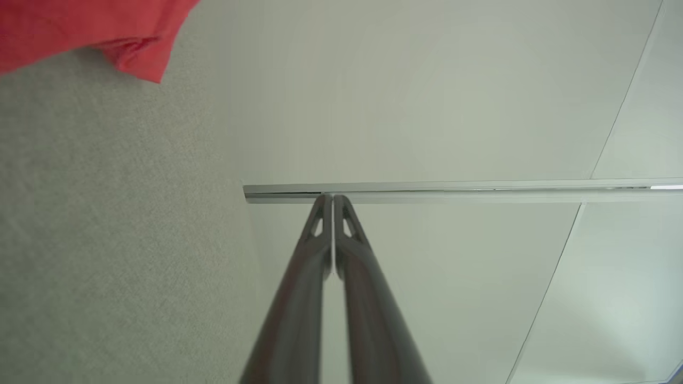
Q1. Find the distance between point x=77, y=272 and the camera. Give it in inches.
A1. 5.3 inches

Q2. What's the depth to point x=241, y=28? Give it in inches.
A2. 23.8 inches

Q3. How far would I have to move to get from point x=332, y=29 to point x=565, y=113 in a straight line? Give it in inches.
A3. 21.5 inches

Q4. Does the gap between the lens and point x=332, y=29 exceed 52 inches? True or false?
A4. false

Q5. How much is the distance from point x=241, y=28 to point x=416, y=93? Give it in inches.
A5. 17.0 inches

